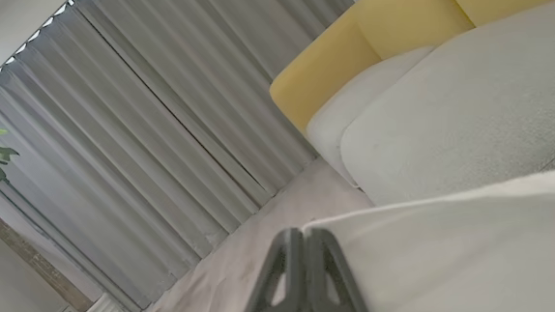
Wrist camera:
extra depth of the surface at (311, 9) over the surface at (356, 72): 81 centimeters
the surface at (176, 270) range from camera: 372 centimeters
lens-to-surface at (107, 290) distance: 371 centimeters
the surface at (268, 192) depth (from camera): 368 centimeters
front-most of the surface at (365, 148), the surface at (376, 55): The surface at (365, 148)
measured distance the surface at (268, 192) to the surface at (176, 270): 96 centimeters
